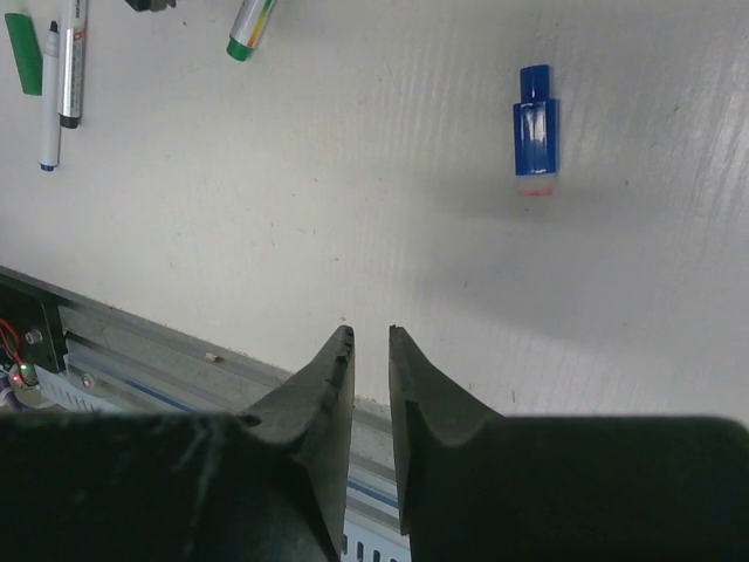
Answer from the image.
Q: Is the green pen cap seen at (27, 40) on the gripper's right or left side?
A: Left
Q: How far off is the blue cap seen at (536, 117) from the hand's fingertips? A rough figure will do.
A: 87 mm
Q: From the camera, how far is the green pen cap seen at (27, 40)? A rough figure will do.
A: 254 mm
